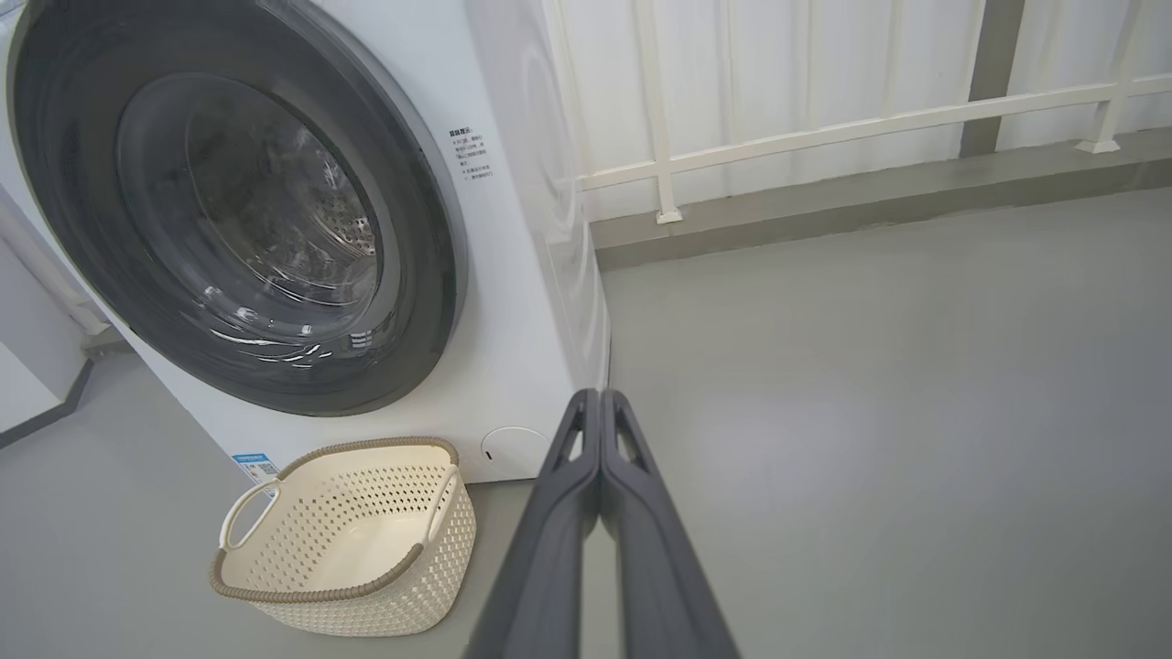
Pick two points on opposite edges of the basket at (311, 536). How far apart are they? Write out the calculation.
True size ≈ 30.4 cm
Endpoints: (220, 536), (474, 536)
Size in the image = 474 − 220 = 254 px
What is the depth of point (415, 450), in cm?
60.5
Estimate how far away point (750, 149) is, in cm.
113.9
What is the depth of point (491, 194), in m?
0.43
